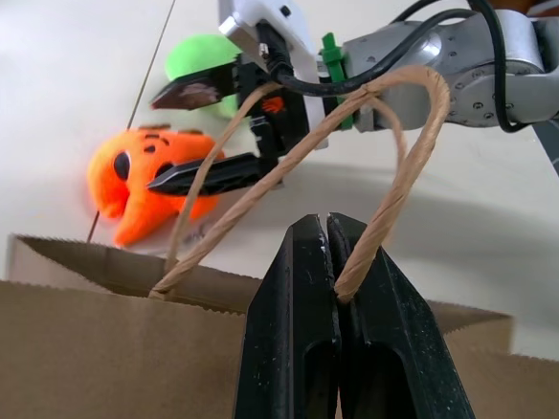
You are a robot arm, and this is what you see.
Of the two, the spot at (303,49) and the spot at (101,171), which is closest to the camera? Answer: The spot at (303,49)
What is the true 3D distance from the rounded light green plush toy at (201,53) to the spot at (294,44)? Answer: 14.0 centimeters
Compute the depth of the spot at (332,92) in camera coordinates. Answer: 18.6 centimeters
